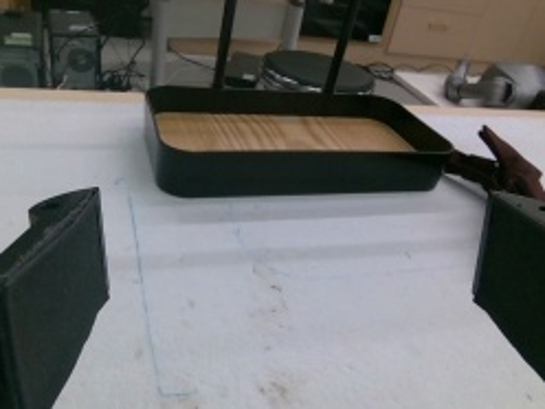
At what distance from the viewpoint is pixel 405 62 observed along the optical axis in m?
3.009

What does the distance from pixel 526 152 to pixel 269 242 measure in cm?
29.0

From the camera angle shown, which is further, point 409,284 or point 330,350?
point 409,284

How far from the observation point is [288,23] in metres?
1.955

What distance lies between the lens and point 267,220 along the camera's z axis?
0.269 m

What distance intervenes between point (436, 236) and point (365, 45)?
279.6cm

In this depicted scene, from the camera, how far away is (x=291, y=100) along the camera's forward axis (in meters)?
0.373

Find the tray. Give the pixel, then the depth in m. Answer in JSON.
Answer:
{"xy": [284, 163], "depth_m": 0.281}

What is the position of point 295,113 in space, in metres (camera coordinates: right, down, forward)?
(0.018, -0.072, 0.377)

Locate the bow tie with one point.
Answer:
[513,170]

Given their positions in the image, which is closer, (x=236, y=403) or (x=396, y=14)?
(x=236, y=403)

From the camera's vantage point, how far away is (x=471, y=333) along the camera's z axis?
0.226m

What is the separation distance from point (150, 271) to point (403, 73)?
2904 millimetres

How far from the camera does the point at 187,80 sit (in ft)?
7.287

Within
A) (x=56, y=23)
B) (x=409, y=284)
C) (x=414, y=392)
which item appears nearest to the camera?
(x=414, y=392)

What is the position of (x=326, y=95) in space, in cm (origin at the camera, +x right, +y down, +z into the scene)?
(4.2, -8.6, 37.8)

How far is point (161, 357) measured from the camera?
182mm

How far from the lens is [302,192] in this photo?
0.299 meters

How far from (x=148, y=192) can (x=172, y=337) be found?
10.5 cm
